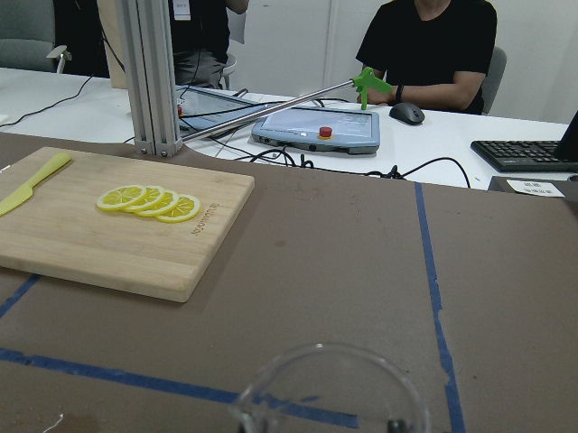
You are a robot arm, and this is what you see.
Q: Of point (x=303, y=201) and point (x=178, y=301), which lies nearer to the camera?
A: point (x=178, y=301)
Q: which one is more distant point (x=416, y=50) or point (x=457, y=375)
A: point (x=416, y=50)
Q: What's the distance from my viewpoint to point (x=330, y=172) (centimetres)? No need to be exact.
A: 64
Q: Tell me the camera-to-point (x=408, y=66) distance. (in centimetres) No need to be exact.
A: 153
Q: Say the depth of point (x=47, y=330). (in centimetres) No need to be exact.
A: 36
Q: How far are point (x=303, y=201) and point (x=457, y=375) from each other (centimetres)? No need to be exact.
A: 29
